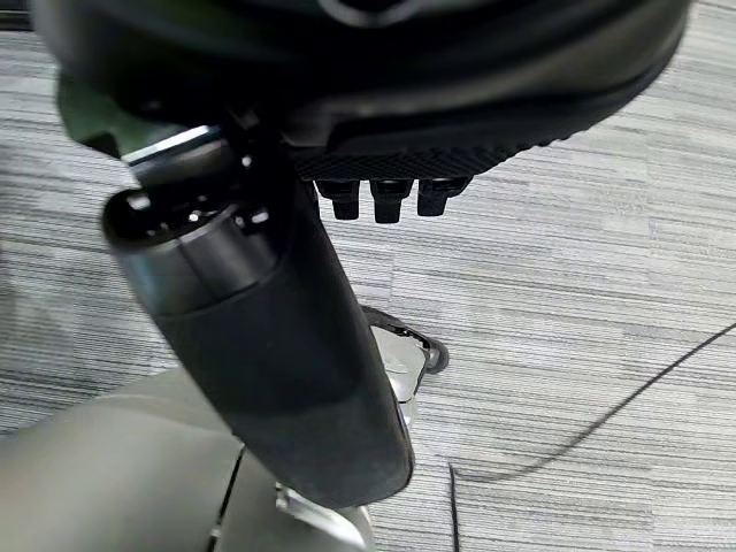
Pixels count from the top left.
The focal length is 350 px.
(1) Estimate the distance between the camera and the surface at column 335, row 420. Report lengths in mm.
Solution: 78
(2) Okay, how far behind the surface at column 281, row 331 does the surface at column 376, row 349 sit? Report lengths in mm.
Solution: 32
(3) Report the depth value at the surface at column 539, row 431. Report lengths in mm.
Solution: 590
(4) How far back from the lens is the surface at column 386, row 465? Report lengths in mm.
Solution: 103
(5) Would you say the surface at column 667, row 515 sits under 1000 millimetres away from the camera? True or false?
Solution: True.
(6) So how far away from us is the surface at column 352, row 175 in this picture? Report lengths in mm.
Solution: 77
